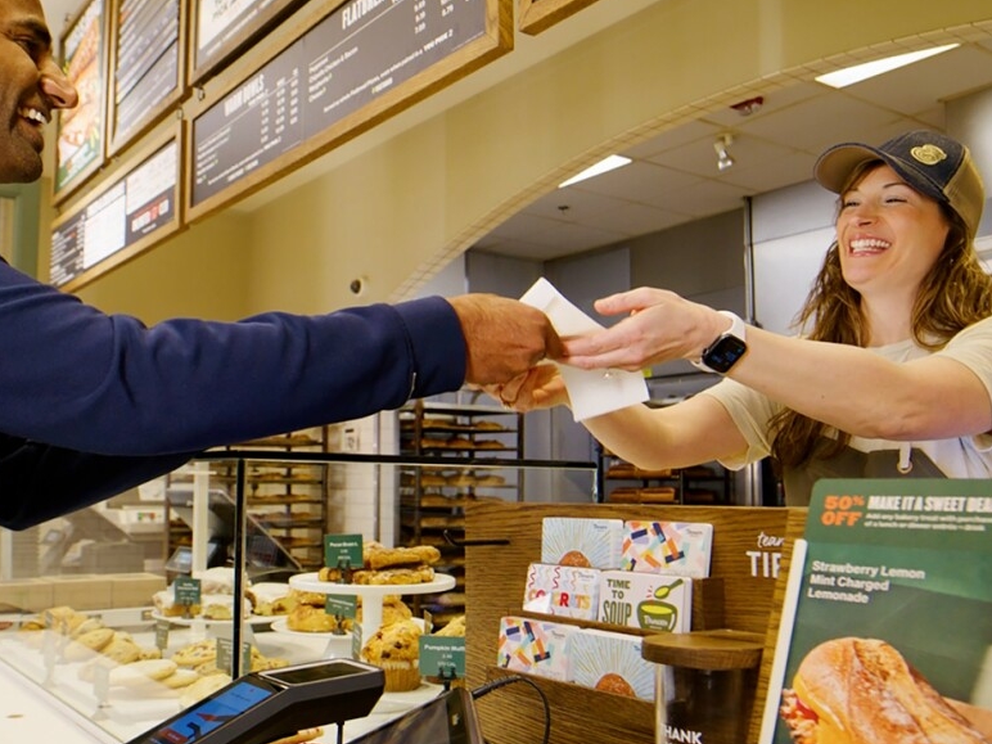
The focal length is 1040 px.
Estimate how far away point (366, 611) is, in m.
1.786
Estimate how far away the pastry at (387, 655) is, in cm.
172.7
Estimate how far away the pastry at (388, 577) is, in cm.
183.2
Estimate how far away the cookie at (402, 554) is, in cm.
187.1
